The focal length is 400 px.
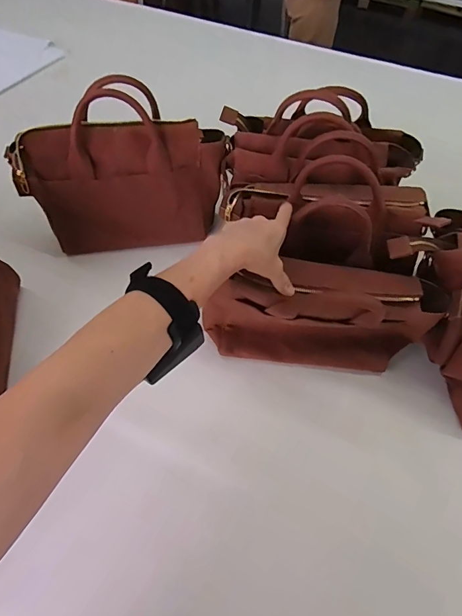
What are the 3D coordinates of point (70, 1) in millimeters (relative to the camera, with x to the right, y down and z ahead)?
(-437, -837, 1079)

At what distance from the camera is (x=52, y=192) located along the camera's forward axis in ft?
1.897

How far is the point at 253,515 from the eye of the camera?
48.1 centimetres

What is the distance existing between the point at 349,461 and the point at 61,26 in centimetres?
128.0

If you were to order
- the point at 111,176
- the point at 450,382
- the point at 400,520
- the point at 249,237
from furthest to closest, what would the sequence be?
the point at 111,176 → the point at 450,382 → the point at 400,520 → the point at 249,237

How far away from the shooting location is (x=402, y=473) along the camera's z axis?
1.506 ft

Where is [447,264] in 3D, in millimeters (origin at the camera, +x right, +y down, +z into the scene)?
(263, -53, 473)

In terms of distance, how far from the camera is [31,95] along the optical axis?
3.485ft

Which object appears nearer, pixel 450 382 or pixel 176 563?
pixel 176 563

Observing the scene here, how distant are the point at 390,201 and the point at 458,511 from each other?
0.374m

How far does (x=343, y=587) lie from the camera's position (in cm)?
43.7

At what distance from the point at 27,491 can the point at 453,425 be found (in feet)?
1.596

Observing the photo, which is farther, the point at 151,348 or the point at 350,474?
the point at 350,474

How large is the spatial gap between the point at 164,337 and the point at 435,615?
39.1 centimetres

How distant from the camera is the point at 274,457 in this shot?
502 mm

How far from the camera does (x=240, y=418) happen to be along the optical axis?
518 millimetres

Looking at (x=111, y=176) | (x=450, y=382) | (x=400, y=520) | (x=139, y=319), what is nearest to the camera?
(x=139, y=319)

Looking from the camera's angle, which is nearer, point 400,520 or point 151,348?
point 151,348

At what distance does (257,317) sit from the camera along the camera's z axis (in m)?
0.501

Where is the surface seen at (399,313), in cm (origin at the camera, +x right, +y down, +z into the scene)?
(20.7, 0.6, 48.4)

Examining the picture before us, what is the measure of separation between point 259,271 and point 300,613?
367mm

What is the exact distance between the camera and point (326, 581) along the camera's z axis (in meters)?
0.444

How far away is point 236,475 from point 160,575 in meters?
0.129
